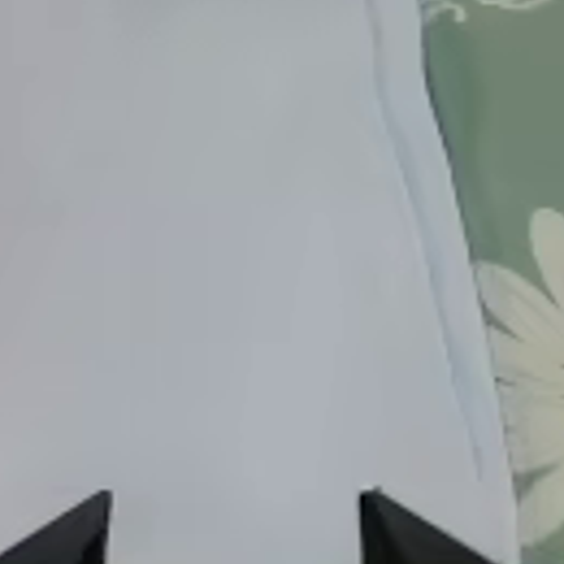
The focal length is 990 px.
> Tell me if the spot at 531,249 is farther away than the spot at 23,84.
No
> Guess how far the spot at 266,544 is from the lens. Report lengths in centimeters.
35.3 cm
> How far into the scene is the spot at 466,258, counting from the camera? Report lengths in centimeters.
28.6 cm
> Work out how far the spot at 331,240 is from the camera's viewpoint. Report lengths in centimeters.
30.3 cm
> What depth does the camera see the spot at 323,331 at? Report lengths in centimeters.
31.4 cm
> Is the spot at 284,357 more distant from the camera than 80 cm?
No
> What's the distance between the spot at 531,249 and the spot at 266,544? Report lengths in centimeters.
14.7 cm
